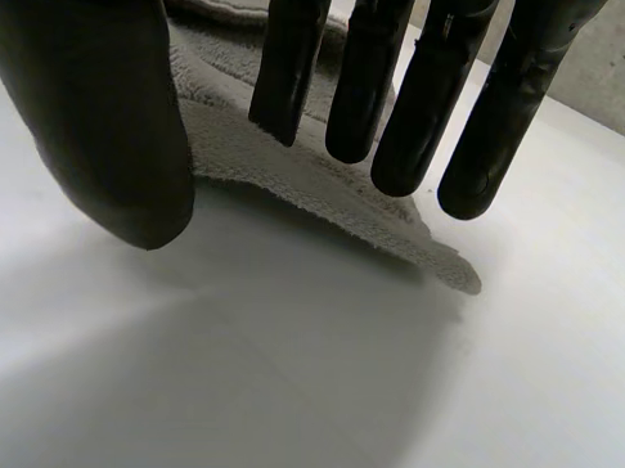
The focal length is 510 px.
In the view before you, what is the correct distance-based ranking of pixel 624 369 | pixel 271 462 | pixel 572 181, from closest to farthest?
pixel 271 462
pixel 624 369
pixel 572 181

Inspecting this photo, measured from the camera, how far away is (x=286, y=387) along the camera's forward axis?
20.0 cm

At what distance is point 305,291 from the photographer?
0.789 ft

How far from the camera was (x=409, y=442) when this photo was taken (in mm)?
195

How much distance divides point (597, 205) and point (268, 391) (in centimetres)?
30.7

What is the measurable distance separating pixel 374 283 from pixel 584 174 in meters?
0.254

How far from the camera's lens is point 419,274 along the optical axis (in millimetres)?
272

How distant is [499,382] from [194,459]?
13.7cm

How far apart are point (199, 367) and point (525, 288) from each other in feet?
0.607

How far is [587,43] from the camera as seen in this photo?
20.37 inches

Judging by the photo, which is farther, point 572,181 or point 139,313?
point 572,181

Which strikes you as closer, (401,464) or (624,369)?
(401,464)

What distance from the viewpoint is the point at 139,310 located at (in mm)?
209

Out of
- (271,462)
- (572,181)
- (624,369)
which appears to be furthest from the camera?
(572,181)

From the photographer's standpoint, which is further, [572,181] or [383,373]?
[572,181]

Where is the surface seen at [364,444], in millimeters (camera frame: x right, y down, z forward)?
(19, 78, 189)

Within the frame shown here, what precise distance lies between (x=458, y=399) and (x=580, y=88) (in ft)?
1.461

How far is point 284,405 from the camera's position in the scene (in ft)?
0.637

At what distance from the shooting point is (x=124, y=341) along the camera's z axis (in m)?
0.197

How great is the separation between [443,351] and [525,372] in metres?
0.040

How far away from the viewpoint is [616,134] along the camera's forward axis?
499 millimetres

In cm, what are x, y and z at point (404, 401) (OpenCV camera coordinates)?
(3.8, 6.9, 20.9)

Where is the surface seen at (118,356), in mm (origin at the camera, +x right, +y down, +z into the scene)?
(-74, 47, 192)
